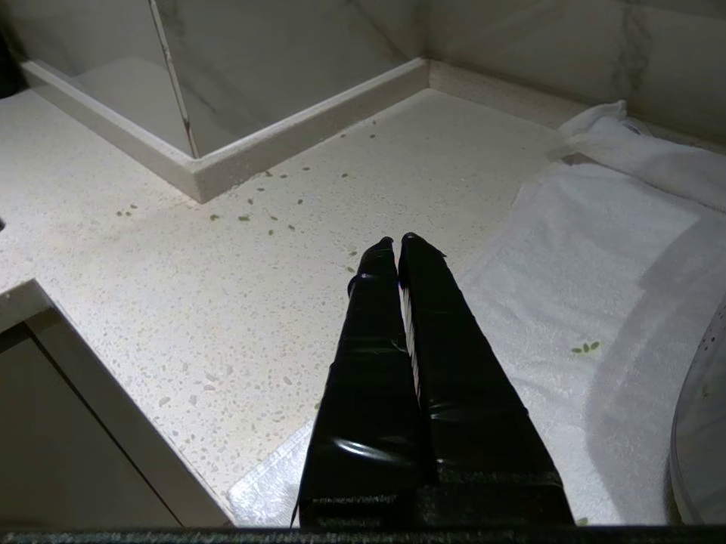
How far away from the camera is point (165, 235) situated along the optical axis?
503 mm

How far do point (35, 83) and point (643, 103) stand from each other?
85.9 centimetres

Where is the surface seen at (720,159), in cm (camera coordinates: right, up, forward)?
(36.4, 11.5, 50.6)

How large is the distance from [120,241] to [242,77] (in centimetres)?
21.5

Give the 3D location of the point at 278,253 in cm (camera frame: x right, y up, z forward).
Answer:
(-8.5, 1.8, 47.8)

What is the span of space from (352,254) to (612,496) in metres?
0.285

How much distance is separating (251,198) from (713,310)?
45.1 cm

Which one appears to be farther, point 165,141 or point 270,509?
point 165,141

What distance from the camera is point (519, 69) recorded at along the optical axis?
668mm

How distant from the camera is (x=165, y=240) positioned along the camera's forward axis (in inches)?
19.54

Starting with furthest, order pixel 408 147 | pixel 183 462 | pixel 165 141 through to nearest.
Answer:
pixel 408 147 → pixel 165 141 → pixel 183 462

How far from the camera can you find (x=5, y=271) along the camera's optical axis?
18.41 inches

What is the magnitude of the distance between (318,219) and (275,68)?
0.187 metres

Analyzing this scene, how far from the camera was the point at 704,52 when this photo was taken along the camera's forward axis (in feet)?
1.704

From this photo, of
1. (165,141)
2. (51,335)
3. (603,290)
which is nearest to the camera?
(603,290)

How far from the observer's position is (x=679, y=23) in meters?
0.521

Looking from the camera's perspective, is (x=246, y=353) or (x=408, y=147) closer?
(x=246, y=353)

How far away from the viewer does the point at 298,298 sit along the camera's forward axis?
1.420 feet

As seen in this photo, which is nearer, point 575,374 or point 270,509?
point 270,509

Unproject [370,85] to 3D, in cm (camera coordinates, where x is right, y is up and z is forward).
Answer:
(0.7, 25.6, 67.7)

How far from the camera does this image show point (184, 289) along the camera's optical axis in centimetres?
44.5

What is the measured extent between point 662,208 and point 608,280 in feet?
0.412

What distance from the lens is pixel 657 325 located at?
1.298 ft
